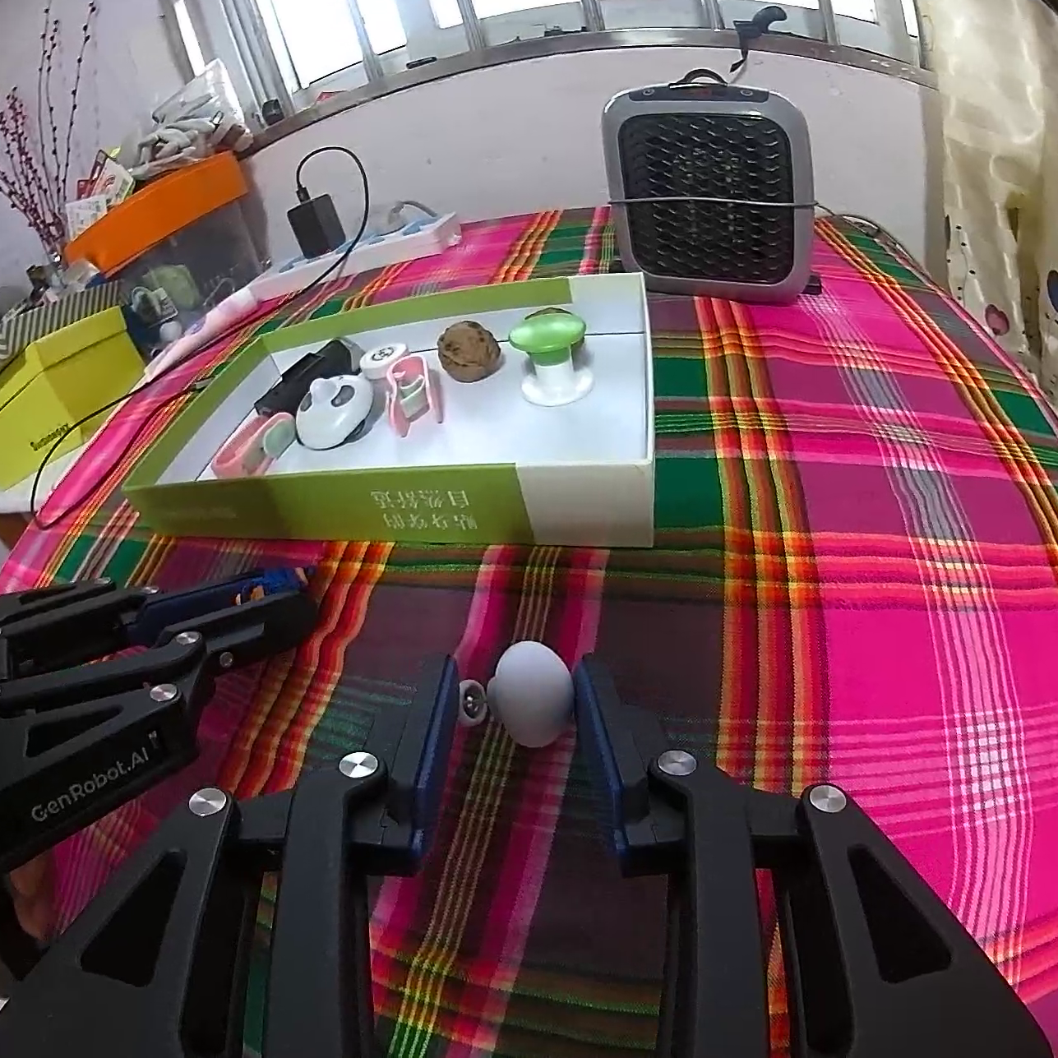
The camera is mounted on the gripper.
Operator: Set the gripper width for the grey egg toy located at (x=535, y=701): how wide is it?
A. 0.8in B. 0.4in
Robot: A. 0.8in
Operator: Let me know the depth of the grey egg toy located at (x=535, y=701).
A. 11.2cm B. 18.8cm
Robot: A. 11.2cm
